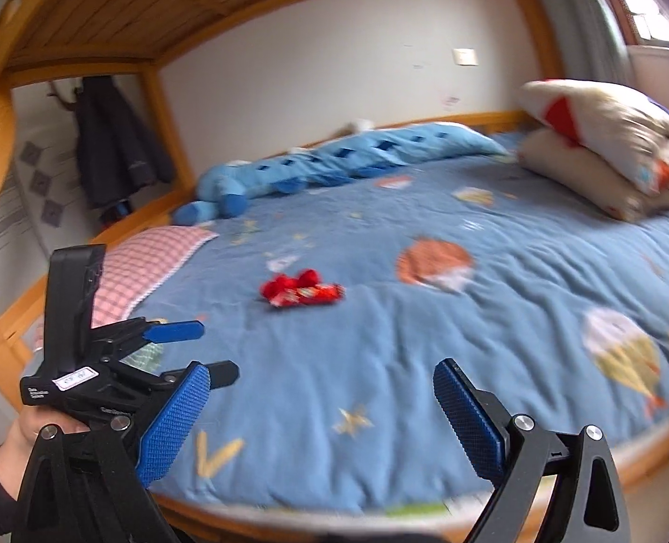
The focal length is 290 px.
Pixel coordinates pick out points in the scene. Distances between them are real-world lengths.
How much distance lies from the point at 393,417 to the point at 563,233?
18.28 inches

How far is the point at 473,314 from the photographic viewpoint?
330 mm

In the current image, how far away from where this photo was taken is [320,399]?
0.953ft

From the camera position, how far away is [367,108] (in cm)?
119.0

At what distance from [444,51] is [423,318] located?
1.349m

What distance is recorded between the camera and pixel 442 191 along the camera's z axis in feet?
2.588

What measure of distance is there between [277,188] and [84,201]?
127.9cm

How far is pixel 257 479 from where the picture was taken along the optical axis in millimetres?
221

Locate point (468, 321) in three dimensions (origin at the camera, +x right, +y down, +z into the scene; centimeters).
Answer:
(16.4, 5.9, 32.2)

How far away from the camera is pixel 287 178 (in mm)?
1199

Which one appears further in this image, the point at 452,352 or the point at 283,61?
the point at 283,61

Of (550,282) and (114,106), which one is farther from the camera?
(114,106)

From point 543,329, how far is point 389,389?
0.648 ft

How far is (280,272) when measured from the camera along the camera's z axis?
23.12 inches

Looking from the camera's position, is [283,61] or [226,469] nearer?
[226,469]

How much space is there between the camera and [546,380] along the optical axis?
0.219 m

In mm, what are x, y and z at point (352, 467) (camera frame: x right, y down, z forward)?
(19, 178, 218)

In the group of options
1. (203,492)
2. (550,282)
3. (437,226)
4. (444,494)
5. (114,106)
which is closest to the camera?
(444,494)

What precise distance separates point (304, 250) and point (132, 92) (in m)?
1.402

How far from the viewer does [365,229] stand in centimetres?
67.7

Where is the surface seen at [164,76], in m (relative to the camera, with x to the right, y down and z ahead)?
(-0.914, -1.098, 1.113)

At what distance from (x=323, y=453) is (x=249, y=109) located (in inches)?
57.10

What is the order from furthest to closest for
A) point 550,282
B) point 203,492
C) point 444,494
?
point 550,282, point 203,492, point 444,494
